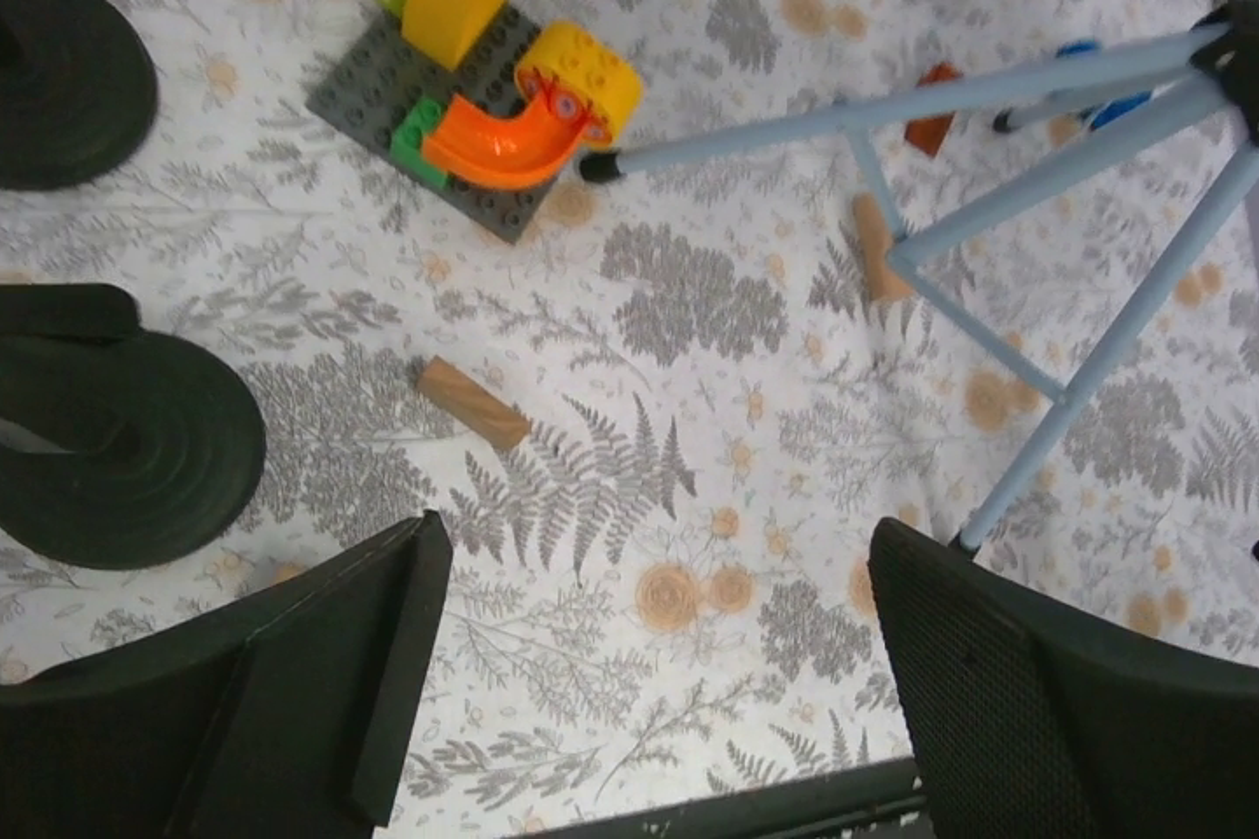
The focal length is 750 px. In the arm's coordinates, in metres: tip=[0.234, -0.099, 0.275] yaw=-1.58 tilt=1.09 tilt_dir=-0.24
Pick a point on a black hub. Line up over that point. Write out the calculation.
Black hub: at (123, 507)
Spot straight below the gripper: (455, 542)
Offset right in the image ≈ -0.145 m
Offset up in the image ≈ 0.013 m
Image right, in the arm's axes = (cos(yaw), sin(yaw)) = (cos(-1.58), sin(-1.58)) = (-0.009, -1.000)
Image up, in the arm's axes = (-sin(yaw), cos(yaw)) = (1.000, -0.009)
Move = offset right × image right + offset up × image up = -0.145 × (-0.009, -1.000) + 0.013 × (1.000, -0.009) = (0.014, 0.145) m
Target = tip + move = (0.234, -0.099) + (0.014, 0.145) = (0.248, 0.046) m
Length of the move = √(0.014² + 0.145²) = 0.146 m
Lined up to begin with (within 0.02 m)? 0.146 ≥ 0.02, so no
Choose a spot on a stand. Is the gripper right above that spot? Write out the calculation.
Stand: at (1251, 62)
Spot straight below the gripper: (455, 542)
Offset right in the image ≈ 0.249 m
Offset up in the image ≈ 0.179 m
Image right, in the arm's axes = (cos(yaw), sin(yaw)) = (cos(-1.58), sin(-1.58)) = (-0.009, -1.000)
Image up, in the arm's axes = (-sin(yaw), cos(yaw)) = (1.000, -0.009)
Move = offset right × image right + offset up × image up = 0.249 × (-0.009, -1.000) + 0.179 × (1.000, -0.009) = (0.177, -0.251) m
Target = tip + move = (0.234, -0.099) + (0.177, -0.251) = (0.411, -0.350) m
Length of the move = √(0.177² + (-0.251)²) = 0.307 m
Lined up (within 0.02 m)? 0.307 ≥ 0.02, so no
